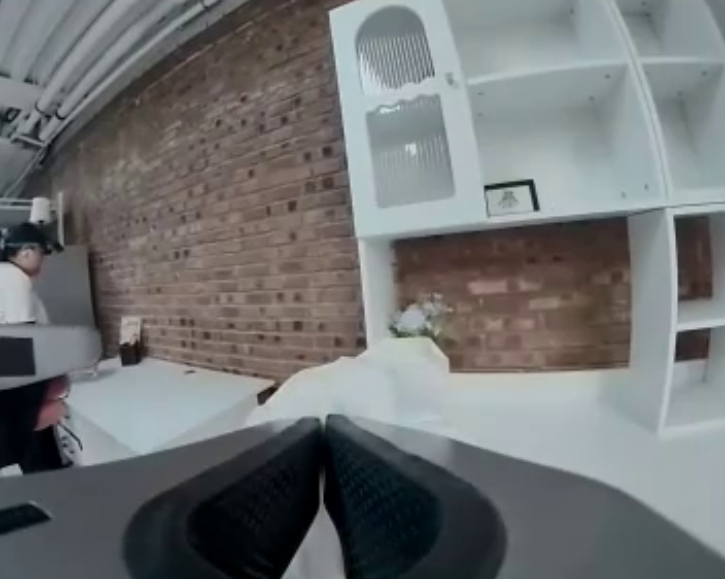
<question>the depth at the spot at x=178, y=357?
A: 56.8 in
B: 185.9 in
C: 336.4 in
D: 102.7 in</question>
<answer>A: 56.8 in</answer>
<question>How far does the spot at x=474, y=217 lie from the point of view of this shot?
A: 42.8 in
B: 24.1 in</question>
<answer>B: 24.1 in</answer>
<question>Which is farther out, the spot at x=188, y=293 or the spot at x=415, y=106?
A: the spot at x=188, y=293
B: the spot at x=415, y=106</question>
<answer>A: the spot at x=188, y=293</answer>
<question>Which one is more in the foreground, the spot at x=219, y=326 or the spot at x=487, y=312?
A: the spot at x=487, y=312
B: the spot at x=219, y=326</question>
<answer>A: the spot at x=487, y=312</answer>
<question>how far away is the spot at x=415, y=106 from the spot at x=468, y=425
A: 30.7 in
B: 14.5 in</question>
<answer>A: 30.7 in</answer>
